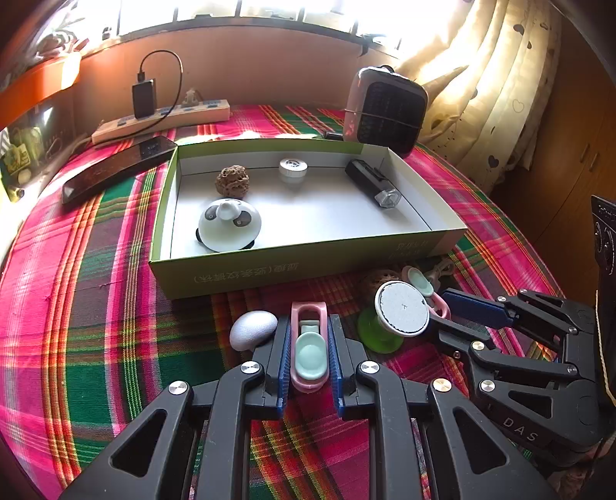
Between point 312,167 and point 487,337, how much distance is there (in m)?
0.229

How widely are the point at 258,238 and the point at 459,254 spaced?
0.196m

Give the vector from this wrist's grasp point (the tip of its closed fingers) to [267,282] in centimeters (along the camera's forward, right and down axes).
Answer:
(1.1, -2.4, -2.2)

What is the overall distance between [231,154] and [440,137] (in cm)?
72.4

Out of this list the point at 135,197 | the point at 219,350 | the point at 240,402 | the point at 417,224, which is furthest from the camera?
the point at 417,224

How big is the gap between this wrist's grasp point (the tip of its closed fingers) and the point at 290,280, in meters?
0.030

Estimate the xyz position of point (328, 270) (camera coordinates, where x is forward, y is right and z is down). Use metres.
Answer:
(0.152, 0.013, 0.006)

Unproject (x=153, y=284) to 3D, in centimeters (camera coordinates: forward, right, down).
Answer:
(13.0, -10.0, 1.5)

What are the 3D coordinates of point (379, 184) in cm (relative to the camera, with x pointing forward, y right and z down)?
(21.9, 7.0, -7.7)

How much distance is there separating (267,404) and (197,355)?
2.58 inches

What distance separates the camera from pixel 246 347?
101 mm

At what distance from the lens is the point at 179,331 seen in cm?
11.6

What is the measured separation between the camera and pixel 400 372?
0.406 feet

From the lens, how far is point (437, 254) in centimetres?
19.4

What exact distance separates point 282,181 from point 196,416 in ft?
0.679

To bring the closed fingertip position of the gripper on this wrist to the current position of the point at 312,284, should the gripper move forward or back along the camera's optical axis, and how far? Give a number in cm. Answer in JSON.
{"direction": "forward", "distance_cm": 2.3}

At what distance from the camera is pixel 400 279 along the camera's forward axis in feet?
0.459

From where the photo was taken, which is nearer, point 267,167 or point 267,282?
point 267,282

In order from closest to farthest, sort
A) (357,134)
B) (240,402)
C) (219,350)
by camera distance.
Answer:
(240,402) → (219,350) → (357,134)

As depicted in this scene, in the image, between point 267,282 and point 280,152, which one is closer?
point 267,282

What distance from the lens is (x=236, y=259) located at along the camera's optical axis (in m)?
0.116

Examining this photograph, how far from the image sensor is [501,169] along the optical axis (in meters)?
0.629

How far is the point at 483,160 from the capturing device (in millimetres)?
646

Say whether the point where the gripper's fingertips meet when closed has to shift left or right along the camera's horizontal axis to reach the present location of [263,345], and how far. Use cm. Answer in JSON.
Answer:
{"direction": "left", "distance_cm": 1.8}

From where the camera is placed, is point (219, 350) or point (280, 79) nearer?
point (219, 350)

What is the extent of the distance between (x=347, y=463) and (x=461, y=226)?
20.4 cm

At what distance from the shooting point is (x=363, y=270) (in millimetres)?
167
